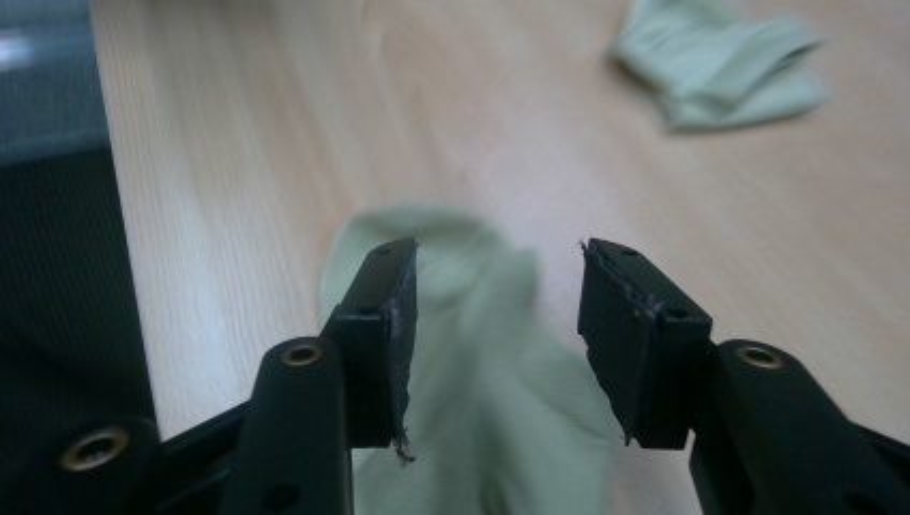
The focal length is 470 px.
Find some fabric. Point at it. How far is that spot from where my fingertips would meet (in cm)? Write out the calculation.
Where the fingertips would meet: at (491, 284), depth ~ 11.2 cm
Fabric: at (715, 61), depth ~ 22.3 cm
Ahead = object depth - fingertip depth = 22.3 - 11.2 = 11.1 cm
Right of the fingertips ~ 11.7 cm
Down from the fingertips ~ -10.1 cm
Distance = sqrt(ahead**2 + right**2 + down**2) = sqrt(11.1**2 + 11.7**2 + (-10.1)**2) = 19.0 cm
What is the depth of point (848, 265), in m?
0.194
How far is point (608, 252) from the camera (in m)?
0.094
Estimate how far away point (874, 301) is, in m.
0.187
